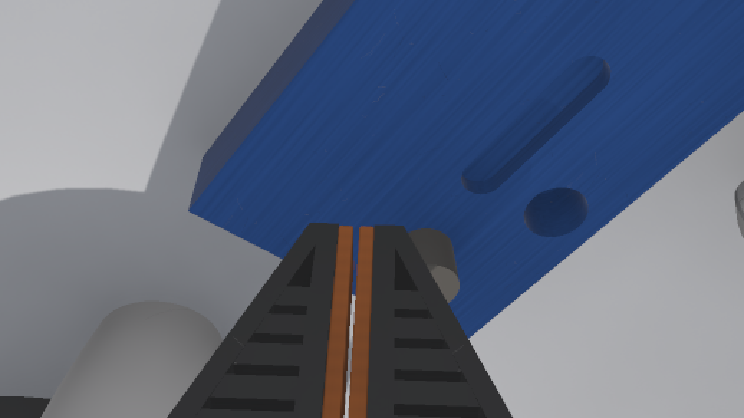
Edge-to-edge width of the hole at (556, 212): 0.6 in
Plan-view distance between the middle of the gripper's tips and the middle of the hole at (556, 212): 2.2 in
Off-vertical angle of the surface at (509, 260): 90°
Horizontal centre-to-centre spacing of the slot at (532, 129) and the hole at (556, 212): 1.0 in
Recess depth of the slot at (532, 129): 0.2 in
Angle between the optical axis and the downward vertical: 40°
